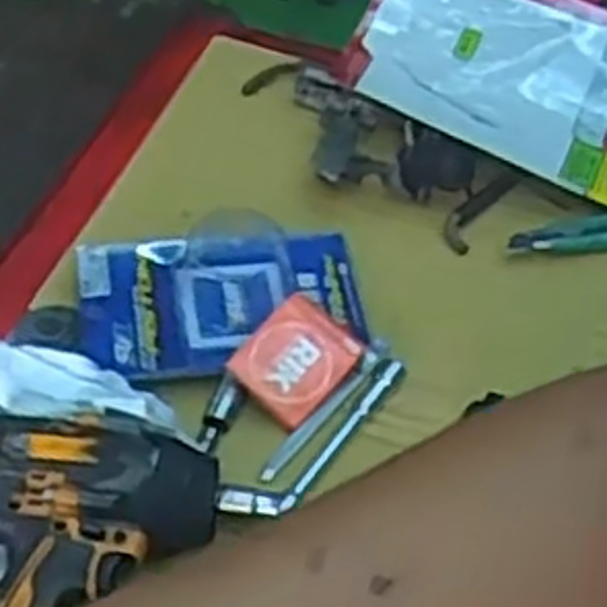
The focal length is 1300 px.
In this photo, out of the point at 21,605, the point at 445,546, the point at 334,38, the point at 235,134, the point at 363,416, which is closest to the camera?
the point at 445,546

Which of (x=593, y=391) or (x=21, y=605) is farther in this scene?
(x=21, y=605)

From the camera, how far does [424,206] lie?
1.048 metres

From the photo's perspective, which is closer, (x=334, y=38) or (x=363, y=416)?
(x=363, y=416)

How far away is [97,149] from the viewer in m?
1.111

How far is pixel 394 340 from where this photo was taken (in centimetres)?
95.2

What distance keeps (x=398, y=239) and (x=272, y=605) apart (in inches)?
27.27

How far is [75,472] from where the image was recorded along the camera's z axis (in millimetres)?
821

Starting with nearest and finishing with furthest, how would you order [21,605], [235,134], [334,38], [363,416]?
[21,605], [363,416], [235,134], [334,38]

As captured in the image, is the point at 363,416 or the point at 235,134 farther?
the point at 235,134

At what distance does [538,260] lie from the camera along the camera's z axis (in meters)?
1.010

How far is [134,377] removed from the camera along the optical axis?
93.1 cm

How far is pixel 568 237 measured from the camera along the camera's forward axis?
101.7cm

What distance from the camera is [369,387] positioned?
93.1cm

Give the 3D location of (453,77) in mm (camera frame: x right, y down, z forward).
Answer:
(125, -190, 1074)

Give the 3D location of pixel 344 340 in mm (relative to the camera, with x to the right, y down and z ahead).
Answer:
(30, 26, 937)

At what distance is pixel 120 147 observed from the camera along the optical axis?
3.650ft

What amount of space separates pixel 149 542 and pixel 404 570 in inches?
19.09

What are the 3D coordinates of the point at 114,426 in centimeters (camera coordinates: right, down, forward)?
(-11.9, 7.7, 84.8)

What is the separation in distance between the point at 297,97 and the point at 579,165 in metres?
0.251

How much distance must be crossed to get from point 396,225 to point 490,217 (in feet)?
0.250

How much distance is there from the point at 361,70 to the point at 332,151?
0.072 metres

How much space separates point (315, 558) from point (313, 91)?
791 millimetres
